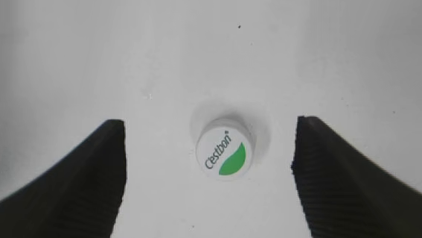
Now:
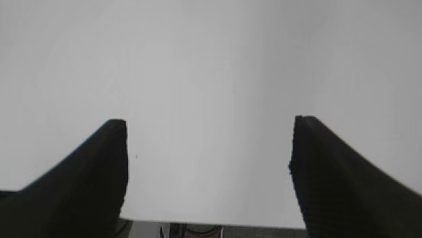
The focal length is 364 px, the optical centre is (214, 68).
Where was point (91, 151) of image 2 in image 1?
on the gripper
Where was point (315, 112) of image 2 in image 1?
out of view
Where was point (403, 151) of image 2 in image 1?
out of view
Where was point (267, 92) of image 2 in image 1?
out of view
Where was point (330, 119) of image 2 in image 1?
out of view
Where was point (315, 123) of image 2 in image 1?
on the gripper
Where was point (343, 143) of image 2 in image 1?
on the gripper
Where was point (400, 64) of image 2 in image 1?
out of view
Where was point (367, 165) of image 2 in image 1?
on the gripper
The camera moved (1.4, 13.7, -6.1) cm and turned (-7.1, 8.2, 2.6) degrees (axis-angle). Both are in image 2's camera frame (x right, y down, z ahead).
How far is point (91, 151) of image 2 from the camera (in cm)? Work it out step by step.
Same point in image 1: it moves with the camera, so can't triangulate
Depth by eye ~ 9.4 cm
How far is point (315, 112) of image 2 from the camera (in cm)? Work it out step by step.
Same point in image 1: out of view, so can't triangulate
Depth by eye ~ 34.2 cm
